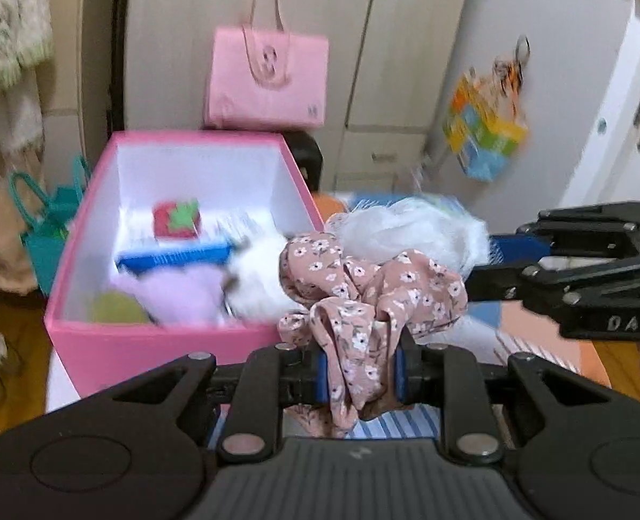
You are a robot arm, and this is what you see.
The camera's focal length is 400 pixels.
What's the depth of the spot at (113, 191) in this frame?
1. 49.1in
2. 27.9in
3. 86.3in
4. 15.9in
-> 4. 15.9in
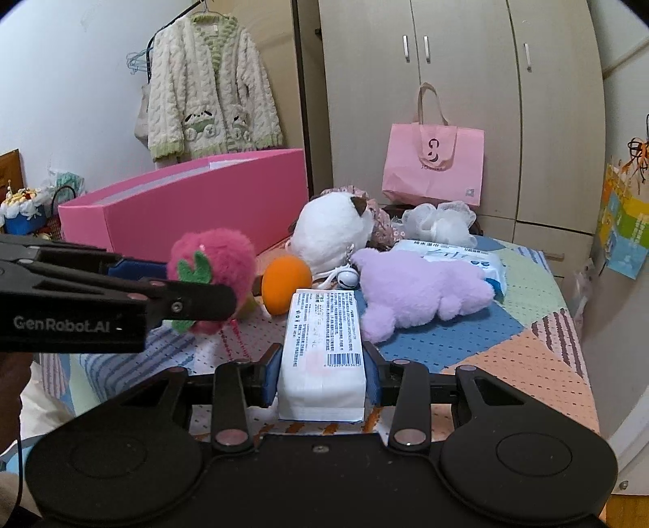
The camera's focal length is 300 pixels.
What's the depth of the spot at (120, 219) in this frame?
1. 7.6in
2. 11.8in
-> 1. 7.6in
